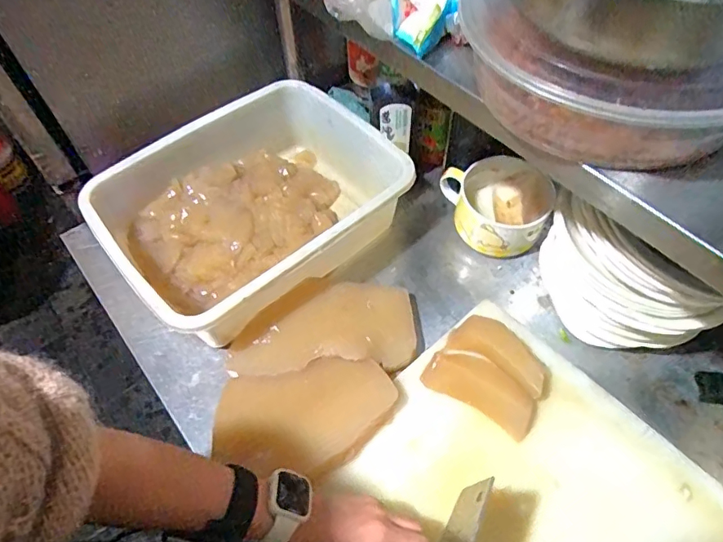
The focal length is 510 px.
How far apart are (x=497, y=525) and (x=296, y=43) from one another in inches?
30.96

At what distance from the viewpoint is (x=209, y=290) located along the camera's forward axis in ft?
2.303

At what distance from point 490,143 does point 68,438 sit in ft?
2.198

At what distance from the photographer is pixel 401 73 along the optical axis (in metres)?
0.731

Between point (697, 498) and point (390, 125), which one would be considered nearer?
point (697, 498)

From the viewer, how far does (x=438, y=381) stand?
0.619 m

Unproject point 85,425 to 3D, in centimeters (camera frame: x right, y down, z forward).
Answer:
(-16.9, 9.5, 31.1)

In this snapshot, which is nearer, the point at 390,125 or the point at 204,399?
the point at 204,399

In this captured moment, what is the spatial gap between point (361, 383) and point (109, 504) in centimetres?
29.2

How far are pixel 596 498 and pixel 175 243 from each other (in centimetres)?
62.5

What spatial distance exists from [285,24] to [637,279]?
63.9cm

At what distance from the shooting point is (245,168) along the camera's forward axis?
0.833 meters

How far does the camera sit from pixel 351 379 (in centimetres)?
60.1

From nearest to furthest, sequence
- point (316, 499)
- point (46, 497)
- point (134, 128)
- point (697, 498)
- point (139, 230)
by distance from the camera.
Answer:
point (46, 497) → point (316, 499) → point (697, 498) → point (139, 230) → point (134, 128)

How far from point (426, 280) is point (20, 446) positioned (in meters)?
0.568

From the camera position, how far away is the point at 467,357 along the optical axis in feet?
2.045

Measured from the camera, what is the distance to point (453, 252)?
774 mm

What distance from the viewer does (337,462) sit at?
0.557 meters

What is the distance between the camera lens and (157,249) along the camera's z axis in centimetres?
71.8

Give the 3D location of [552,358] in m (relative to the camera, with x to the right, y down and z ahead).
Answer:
(0.241, 0.111, 0.643)

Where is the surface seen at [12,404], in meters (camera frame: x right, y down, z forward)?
(-0.195, 0.074, 0.284)

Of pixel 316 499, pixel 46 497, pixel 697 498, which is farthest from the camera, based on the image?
pixel 697 498

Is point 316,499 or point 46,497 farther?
point 316,499
